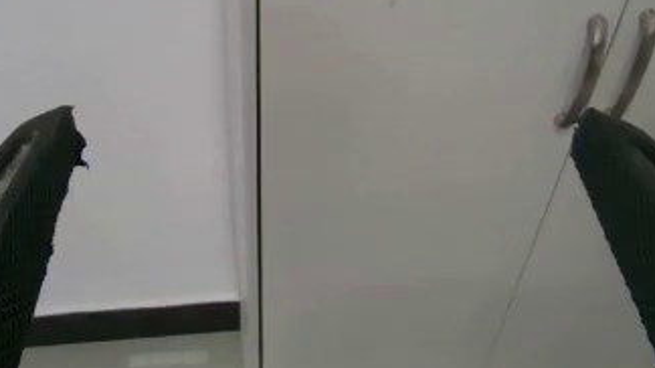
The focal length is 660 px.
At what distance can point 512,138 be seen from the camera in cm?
41.9

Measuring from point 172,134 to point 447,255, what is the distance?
0.983ft

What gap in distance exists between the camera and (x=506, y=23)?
358 mm

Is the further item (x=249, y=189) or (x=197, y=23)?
(x=197, y=23)

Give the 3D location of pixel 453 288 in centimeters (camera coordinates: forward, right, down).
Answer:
(51.9, 9.5, 7.9)

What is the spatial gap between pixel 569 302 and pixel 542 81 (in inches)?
9.28

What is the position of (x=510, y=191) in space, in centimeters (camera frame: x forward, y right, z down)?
(45.1, 12.0, 0.4)

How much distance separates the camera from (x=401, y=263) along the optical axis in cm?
48.3

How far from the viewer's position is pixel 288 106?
1.189ft

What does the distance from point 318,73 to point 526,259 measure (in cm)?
24.8

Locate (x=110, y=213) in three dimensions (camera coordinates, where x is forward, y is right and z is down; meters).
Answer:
(0.693, -0.234, 0.031)

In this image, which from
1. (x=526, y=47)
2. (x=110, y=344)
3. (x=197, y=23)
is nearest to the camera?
(x=526, y=47)

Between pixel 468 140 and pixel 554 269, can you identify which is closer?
pixel 468 140

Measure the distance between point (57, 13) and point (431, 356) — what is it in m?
0.44

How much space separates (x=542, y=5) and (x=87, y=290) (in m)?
0.61

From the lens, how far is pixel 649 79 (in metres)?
0.41

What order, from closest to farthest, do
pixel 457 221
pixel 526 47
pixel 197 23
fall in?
pixel 526 47 → pixel 457 221 → pixel 197 23

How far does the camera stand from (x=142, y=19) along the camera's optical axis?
557 mm

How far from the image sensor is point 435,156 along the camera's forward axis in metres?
0.41

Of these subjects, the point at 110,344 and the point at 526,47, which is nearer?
the point at 526,47

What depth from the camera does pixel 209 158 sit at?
0.67 meters

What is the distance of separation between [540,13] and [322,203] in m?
0.17

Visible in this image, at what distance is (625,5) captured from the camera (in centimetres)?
37.0
